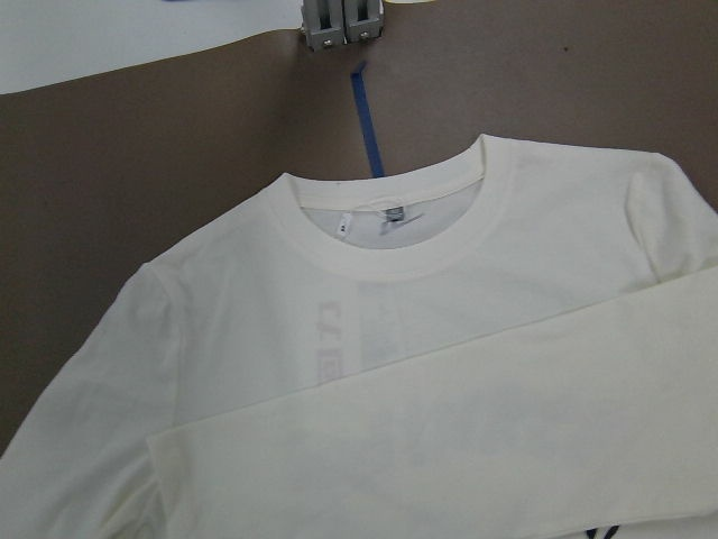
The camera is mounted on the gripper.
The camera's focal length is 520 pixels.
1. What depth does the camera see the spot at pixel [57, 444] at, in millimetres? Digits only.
382
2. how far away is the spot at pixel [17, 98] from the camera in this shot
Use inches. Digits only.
18.2
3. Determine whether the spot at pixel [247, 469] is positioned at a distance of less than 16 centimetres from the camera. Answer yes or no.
no
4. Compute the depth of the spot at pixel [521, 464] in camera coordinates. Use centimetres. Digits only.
36.3
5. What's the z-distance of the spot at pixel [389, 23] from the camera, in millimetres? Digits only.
467
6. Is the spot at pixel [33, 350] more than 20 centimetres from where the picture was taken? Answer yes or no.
yes
